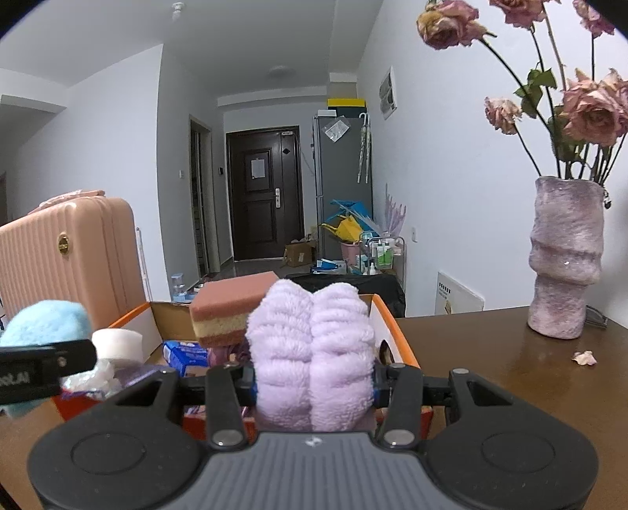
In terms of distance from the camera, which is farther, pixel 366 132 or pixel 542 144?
pixel 366 132

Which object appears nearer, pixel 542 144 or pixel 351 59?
pixel 542 144

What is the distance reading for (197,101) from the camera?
2.99 metres

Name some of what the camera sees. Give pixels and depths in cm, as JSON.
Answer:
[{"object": "paper roll", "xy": [118, 343], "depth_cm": 23.0}, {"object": "small packet", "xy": [185, 351], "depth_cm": 30.3}, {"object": "vase", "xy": [565, 259], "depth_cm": 29.5}]

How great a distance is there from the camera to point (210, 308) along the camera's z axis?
0.607 feet

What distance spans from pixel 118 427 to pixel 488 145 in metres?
1.10

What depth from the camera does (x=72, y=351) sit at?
0.353 feet

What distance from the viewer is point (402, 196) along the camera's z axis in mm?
1852

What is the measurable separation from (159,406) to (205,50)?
11.541ft

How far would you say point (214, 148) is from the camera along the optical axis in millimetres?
3744

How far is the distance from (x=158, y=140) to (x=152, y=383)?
2858 millimetres

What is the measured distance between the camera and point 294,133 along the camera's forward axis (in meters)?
4.18

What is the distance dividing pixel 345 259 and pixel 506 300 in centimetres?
196.5

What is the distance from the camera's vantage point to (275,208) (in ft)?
14.85

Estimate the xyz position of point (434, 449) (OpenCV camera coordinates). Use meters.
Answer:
(0.025, 0.034, 0.049)

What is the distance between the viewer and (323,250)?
9.836 feet

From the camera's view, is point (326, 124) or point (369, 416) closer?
point (369, 416)

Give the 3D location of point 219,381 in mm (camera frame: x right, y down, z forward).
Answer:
(-31, 32, 87)
